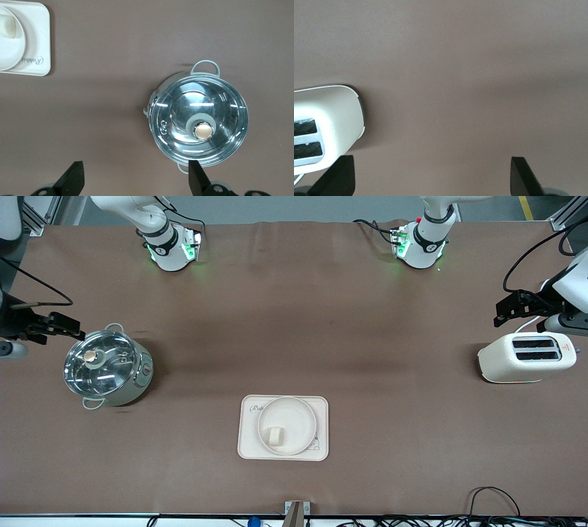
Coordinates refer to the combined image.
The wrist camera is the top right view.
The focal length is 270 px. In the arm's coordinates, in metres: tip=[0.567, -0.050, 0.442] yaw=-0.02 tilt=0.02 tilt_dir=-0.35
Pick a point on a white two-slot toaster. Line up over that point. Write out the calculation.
White two-slot toaster: pixel (297, 130)
Spot straight below the gripper: (441, 80)
Error right in the picture: about -0.273 m
Error up in the picture: about -0.072 m
Picture right, in the arm's axes = (cos(yaw), sin(yaw)) = (cos(-0.02), sin(-0.02)) = (1.000, -0.020)
Picture up, in the arm's axes = (-sin(yaw), cos(yaw)) = (0.020, 1.000)
Move = error right * picture right + error up * picture up = -0.273 * (1.000, -0.020) + (-0.072) * (0.020, 1.000) = (-0.274, -0.067) m
Goal = tip + move = (0.567, -0.050) + (-0.274, -0.067) = (0.293, -0.117) m
Length of the move = sqrt((-0.274)^2 + (-0.067)^2) = 0.282 m
Lined up to begin with (within 0.02 m)? 0.282 >= 0.02, so no
